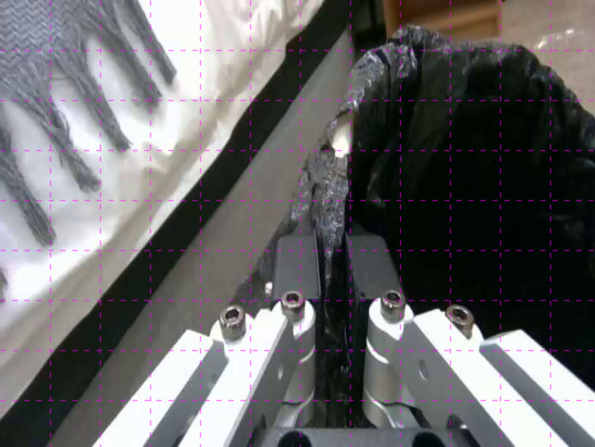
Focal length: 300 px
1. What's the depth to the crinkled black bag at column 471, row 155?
The camera is 18.4 cm from the crinkled black bag at column 471, row 155.
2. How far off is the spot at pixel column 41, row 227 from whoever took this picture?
Roughly 28.7 cm.
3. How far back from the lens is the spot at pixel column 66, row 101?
About 30.6 cm.
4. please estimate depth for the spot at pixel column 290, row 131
The camera is 75.2 cm from the spot at pixel column 290, row 131.
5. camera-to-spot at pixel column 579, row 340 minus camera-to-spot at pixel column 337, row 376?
Something like 9.2 cm.
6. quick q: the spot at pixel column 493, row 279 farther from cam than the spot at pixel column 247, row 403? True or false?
True
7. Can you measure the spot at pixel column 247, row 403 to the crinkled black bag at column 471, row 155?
Straight line: 17.8 cm.
